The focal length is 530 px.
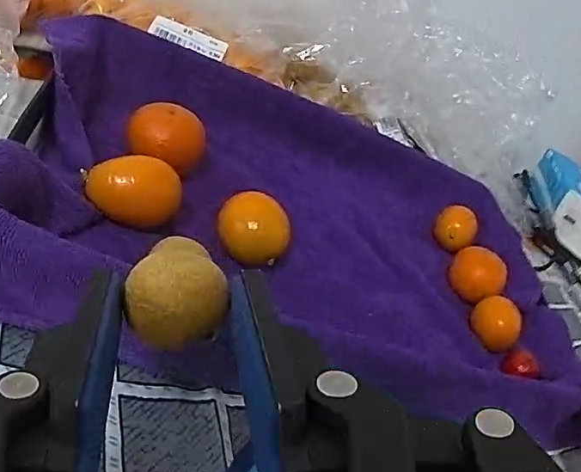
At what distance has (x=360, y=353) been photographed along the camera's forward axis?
199mm

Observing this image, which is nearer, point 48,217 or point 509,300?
point 48,217

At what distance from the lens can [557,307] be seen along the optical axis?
0.395m

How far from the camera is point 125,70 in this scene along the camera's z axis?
297 millimetres

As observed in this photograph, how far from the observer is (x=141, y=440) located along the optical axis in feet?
0.541

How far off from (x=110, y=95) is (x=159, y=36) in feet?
0.180

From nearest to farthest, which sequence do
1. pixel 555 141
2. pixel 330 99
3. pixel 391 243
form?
pixel 391 243, pixel 330 99, pixel 555 141

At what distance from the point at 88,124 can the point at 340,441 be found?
233mm

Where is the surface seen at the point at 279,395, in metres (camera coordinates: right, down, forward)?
(-0.001, 0.026, 0.083)

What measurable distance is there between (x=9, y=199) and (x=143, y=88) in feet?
0.541

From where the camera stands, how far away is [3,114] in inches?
8.48

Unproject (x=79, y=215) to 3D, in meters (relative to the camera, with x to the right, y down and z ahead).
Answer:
(-0.085, -0.007, 0.203)

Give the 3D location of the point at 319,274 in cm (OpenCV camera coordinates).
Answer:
(1.5, 2.0, 27.2)

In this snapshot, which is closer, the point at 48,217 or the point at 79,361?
the point at 79,361

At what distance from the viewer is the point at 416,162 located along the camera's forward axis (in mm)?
386

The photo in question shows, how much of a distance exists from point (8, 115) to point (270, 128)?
17.4 centimetres

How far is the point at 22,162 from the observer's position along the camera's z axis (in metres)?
0.171

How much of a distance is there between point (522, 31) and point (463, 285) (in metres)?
0.363

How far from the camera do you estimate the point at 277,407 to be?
8.0 centimetres

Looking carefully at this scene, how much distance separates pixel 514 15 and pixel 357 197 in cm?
33.3

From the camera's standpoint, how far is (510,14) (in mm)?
511

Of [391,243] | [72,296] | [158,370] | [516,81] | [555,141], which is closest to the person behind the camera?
[72,296]

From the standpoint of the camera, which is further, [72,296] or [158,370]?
[158,370]
